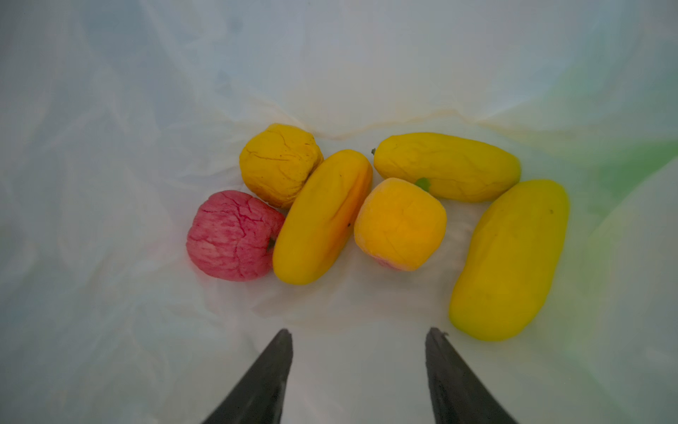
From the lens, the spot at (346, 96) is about 31 cm away.
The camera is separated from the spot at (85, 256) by 25 cm.
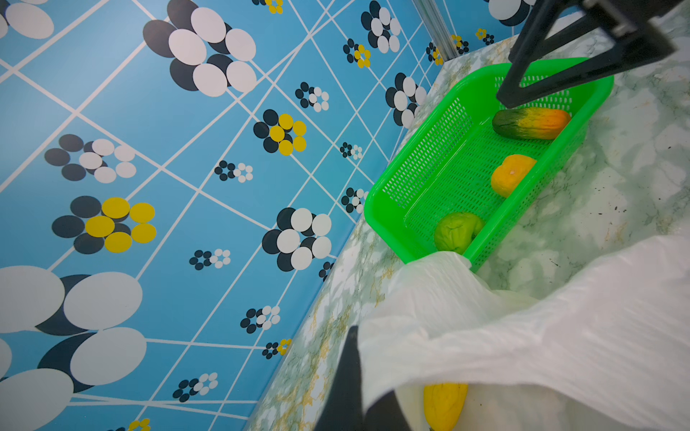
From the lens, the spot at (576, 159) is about 37 cm away.
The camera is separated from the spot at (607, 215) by 31 cm.
